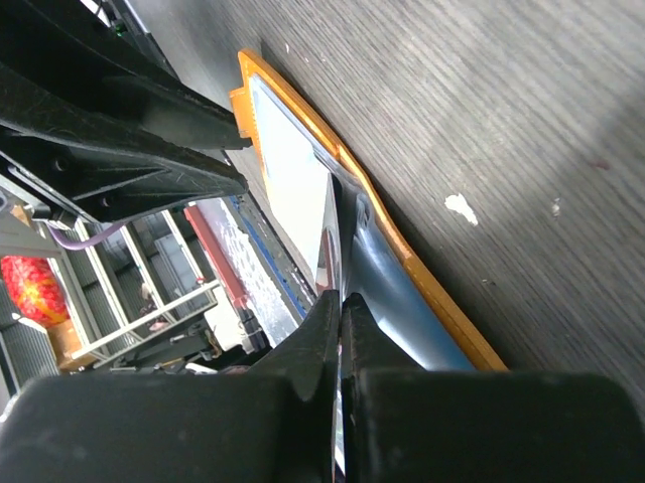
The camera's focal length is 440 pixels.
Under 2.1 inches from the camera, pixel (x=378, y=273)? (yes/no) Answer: No.
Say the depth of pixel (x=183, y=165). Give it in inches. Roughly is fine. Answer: 8 inches.
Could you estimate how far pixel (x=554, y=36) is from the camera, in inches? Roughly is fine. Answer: 2 inches.
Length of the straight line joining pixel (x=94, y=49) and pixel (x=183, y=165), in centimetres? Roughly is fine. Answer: 6 centimetres.
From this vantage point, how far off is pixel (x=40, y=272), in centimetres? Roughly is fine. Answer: 363 centimetres.
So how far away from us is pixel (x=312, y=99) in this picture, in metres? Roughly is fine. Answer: 0.14 metres.
